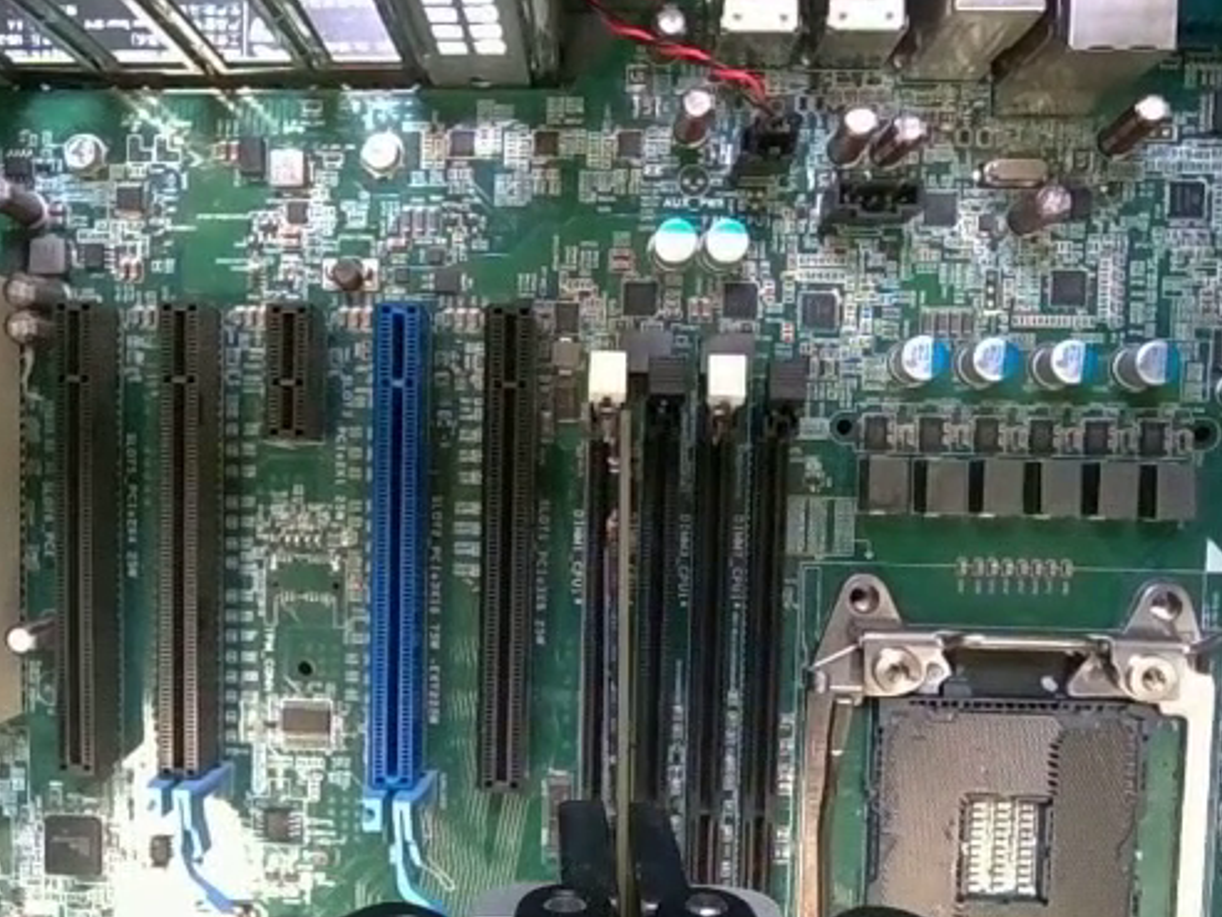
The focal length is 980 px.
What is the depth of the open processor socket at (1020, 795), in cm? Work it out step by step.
True size ≈ 7.7 cm
Edge pixels: (800, 787), (1207, 802)
Apparent size = sqrt((1207 - 800)^2 + (802 - 787)^2) = 407 px
Distance = focal length * true size / apparent size = 980 * 7.7 / 407 = 18.5 cm
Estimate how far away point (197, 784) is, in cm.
18.3
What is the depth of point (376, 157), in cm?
18.5
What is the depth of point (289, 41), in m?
0.170
